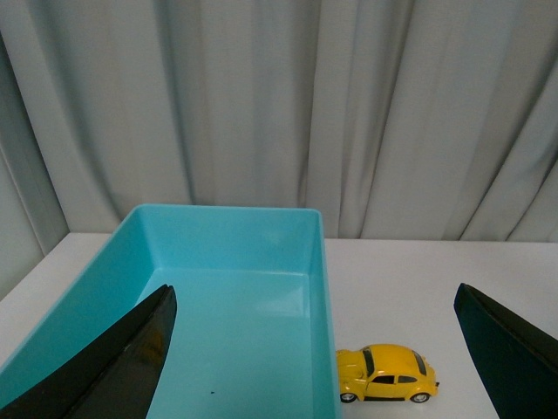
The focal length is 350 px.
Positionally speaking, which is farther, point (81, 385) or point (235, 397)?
point (235, 397)

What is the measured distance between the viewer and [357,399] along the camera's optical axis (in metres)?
0.337

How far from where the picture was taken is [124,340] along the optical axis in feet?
0.244

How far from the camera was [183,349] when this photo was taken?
380 mm

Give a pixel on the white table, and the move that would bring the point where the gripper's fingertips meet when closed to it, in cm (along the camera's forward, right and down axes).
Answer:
(418,279), offset (39.2, 19.1, 7.1)

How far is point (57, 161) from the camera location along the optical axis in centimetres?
50.0

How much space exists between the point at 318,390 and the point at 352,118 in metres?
0.324

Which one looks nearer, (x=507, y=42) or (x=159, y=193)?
(x=507, y=42)

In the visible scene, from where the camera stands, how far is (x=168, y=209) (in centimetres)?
45.1

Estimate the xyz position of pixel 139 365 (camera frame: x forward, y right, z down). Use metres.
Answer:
(0.079, -0.032, 0.035)

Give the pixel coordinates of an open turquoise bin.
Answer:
[227, 223]

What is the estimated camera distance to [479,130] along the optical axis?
1.487 ft

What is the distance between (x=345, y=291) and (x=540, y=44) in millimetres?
382

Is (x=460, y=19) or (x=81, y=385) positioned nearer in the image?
(x=81, y=385)

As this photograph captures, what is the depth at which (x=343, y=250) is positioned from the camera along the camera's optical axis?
0.546 m

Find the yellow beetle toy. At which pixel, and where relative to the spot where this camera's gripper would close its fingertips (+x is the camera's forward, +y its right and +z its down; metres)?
(386, 374), offset (0.220, 0.092, 0.127)

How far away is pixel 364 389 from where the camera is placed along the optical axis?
12.90 inches

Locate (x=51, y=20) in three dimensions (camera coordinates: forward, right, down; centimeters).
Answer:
(40.4, -26.6, -22.7)

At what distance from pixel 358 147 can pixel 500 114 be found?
0.191m

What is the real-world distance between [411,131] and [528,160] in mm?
180
